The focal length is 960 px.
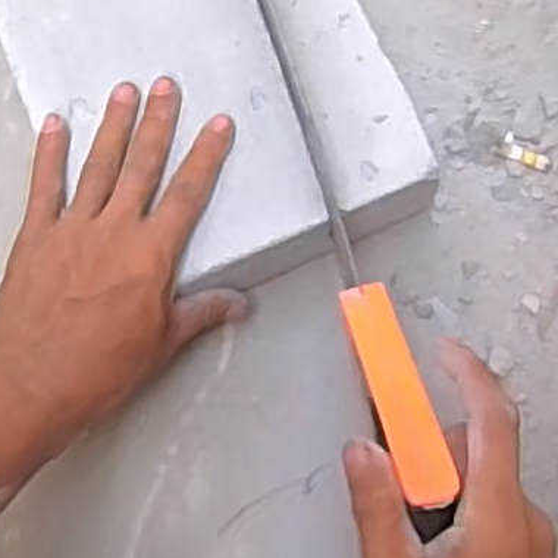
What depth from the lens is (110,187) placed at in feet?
1.679

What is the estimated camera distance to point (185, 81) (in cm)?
54.0

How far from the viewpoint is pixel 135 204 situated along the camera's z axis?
19.96 inches

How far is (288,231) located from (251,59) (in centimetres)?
10.4

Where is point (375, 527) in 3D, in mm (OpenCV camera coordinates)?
(40, 100, 410)

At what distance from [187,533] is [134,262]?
17.5cm

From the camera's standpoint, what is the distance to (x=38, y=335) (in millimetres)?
475

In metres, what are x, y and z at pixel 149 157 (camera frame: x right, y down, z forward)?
(-0.070, -0.065, 0.515)

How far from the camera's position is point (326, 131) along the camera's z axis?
53.3 cm

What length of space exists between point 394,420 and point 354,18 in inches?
9.71

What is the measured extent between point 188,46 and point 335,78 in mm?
87

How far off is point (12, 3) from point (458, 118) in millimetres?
286

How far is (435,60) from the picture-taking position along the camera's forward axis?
2.044 feet

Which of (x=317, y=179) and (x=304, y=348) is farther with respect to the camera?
(x=304, y=348)

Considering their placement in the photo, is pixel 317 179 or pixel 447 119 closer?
pixel 317 179

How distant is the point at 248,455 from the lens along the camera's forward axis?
1.899 ft

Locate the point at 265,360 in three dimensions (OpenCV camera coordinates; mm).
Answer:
(-8, 47, 590)

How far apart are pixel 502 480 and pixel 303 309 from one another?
0.218 metres

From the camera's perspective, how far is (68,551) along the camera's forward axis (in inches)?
22.18

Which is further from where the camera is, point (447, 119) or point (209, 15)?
point (447, 119)

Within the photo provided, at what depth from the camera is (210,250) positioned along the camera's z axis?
0.520 meters
